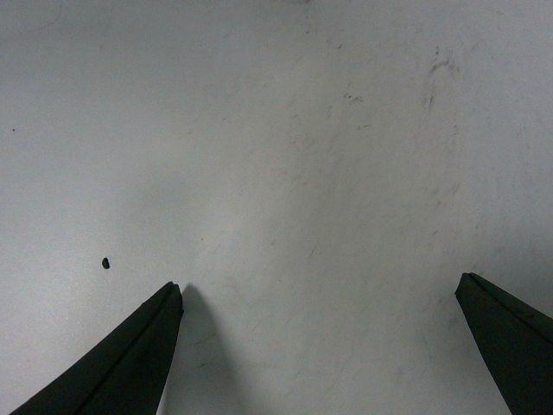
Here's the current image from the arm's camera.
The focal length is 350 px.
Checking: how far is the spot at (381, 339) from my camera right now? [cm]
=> 9.8 cm or so.
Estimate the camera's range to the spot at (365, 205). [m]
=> Around 0.108 m.
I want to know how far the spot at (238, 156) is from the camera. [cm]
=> The spot at (238, 156) sits about 11.2 cm away.
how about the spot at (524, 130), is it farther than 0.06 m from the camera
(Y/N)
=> Y
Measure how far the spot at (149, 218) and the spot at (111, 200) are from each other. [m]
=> It's about 0.014 m.
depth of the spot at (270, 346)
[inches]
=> Its depth is about 3.8 in.
